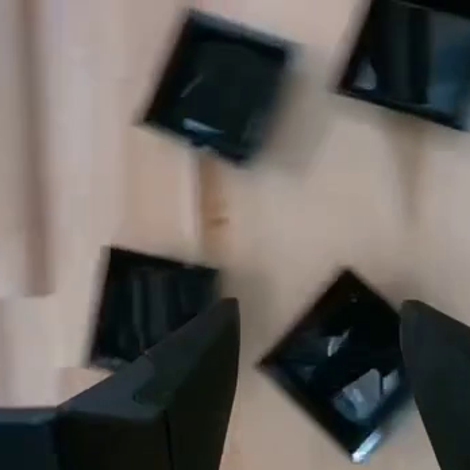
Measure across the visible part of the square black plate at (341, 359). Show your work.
Physical span ≈ 5.7 cm
Opposite edges: (300, 317), (396, 405)
Apparent span = √((396 − 300)² + (405 − 317)²) = 130 px
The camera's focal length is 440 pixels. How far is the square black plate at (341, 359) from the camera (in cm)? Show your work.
Distance = focal length × physical span ÷ apparent span = 440 × 5.7 ÷ 130 = 19.3 cm
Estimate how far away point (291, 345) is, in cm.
20.1
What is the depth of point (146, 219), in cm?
23.4
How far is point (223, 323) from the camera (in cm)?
8.9
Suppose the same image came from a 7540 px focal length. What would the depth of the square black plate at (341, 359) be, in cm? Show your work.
Distance = focal length × physical span ÷ apparent span = 7540 × 5.7 ÷ 130 = 330.6 cm
